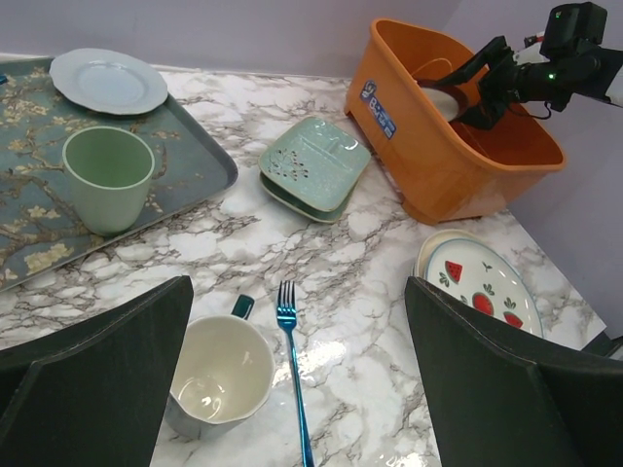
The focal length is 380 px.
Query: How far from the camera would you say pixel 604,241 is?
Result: Roughly 0.707 meters.
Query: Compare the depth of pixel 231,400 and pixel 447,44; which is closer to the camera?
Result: pixel 231,400
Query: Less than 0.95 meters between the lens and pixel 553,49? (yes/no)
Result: Yes
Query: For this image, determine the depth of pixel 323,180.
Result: 0.590 meters from the camera.
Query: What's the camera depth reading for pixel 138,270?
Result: Pixel 138,270 sits about 0.422 meters away.
